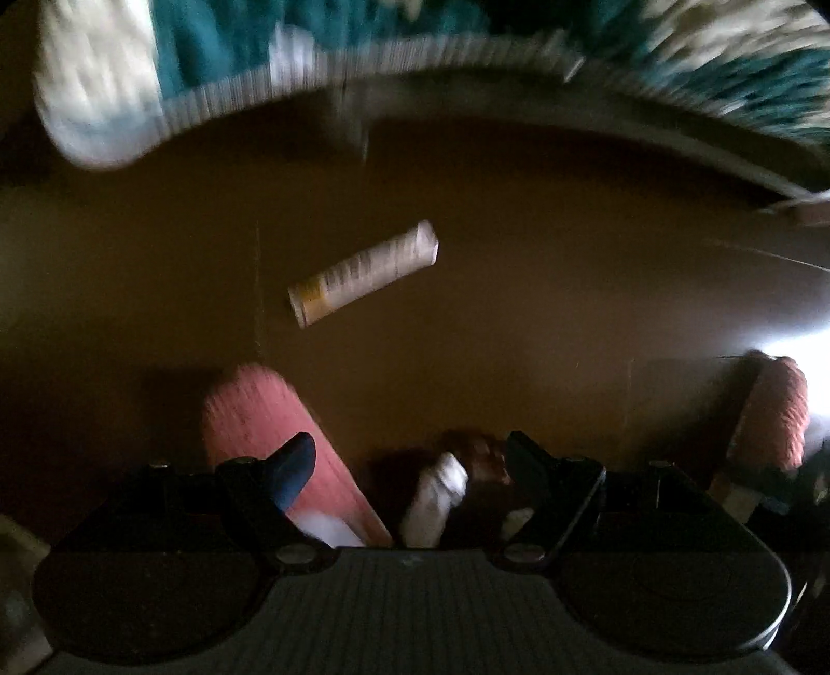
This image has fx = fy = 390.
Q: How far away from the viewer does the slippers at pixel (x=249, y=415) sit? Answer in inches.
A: 13 in
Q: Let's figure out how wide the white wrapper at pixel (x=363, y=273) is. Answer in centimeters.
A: 4 cm
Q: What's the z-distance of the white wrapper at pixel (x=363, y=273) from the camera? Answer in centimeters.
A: 36 cm
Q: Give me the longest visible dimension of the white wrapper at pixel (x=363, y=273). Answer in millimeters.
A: 153 mm
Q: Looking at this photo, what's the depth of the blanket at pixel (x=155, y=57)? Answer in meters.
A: 0.10 m
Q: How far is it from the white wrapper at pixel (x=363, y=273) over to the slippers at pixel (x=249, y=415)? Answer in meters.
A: 0.17 m
